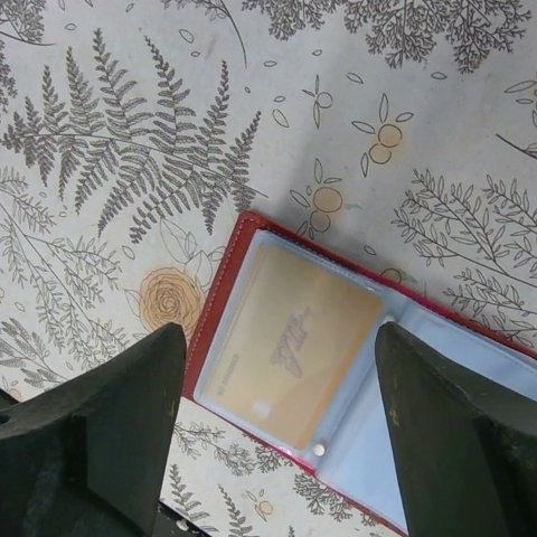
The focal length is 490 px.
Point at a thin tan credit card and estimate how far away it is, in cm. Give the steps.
Location: (305, 316)
Endpoints: (232, 317), (343, 375)
Apparent size = sqrt((343 - 232)^2 + (375 - 317)^2) = 125 px
Actual size: about 5.7 cm
Distance from the camera = focal length * actual size / apparent size = 490 * 5.7 / 125 = 22.3 cm
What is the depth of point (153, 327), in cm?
25.6
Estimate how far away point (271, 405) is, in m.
0.23
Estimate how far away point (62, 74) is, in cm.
24.7
